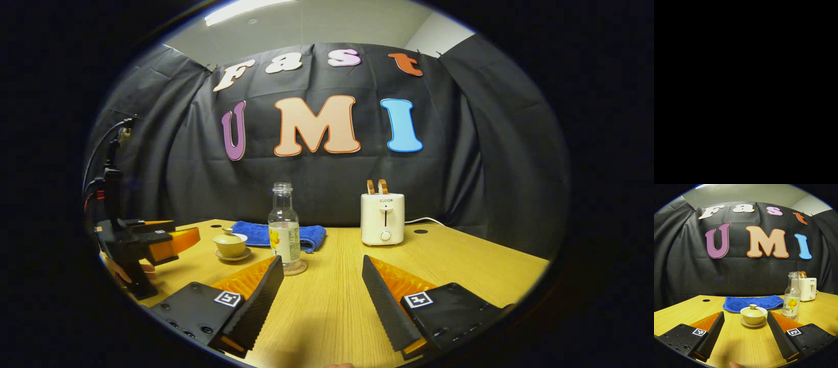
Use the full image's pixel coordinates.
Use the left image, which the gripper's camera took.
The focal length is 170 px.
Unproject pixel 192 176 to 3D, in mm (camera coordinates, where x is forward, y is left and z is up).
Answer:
(665, 747, 76)

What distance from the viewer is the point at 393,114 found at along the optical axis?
64.2cm

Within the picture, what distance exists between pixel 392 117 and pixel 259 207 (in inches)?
31.20

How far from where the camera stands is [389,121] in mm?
646

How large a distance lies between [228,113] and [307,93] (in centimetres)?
44.8

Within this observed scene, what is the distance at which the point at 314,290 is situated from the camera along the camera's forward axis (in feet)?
0.772

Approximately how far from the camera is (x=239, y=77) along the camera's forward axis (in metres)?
0.717

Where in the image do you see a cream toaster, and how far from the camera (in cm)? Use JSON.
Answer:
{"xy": [382, 218], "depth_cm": 43.1}

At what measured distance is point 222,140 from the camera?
0.700m

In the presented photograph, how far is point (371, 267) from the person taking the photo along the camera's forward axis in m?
0.120

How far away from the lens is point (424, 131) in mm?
621

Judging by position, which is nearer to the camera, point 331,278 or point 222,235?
point 331,278

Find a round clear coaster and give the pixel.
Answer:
(296,269)

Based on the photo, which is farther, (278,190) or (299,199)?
(299,199)

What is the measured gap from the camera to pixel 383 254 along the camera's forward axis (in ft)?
1.270

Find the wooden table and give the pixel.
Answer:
(459, 261)

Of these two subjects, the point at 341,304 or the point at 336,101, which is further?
the point at 336,101

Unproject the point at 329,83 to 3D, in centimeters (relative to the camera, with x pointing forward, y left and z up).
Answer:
(67.7, -1.3, 60.5)

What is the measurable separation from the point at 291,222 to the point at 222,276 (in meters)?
0.207

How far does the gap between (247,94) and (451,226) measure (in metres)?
1.351

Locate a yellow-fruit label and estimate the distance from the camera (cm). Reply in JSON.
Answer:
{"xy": [284, 232], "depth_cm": 29.4}
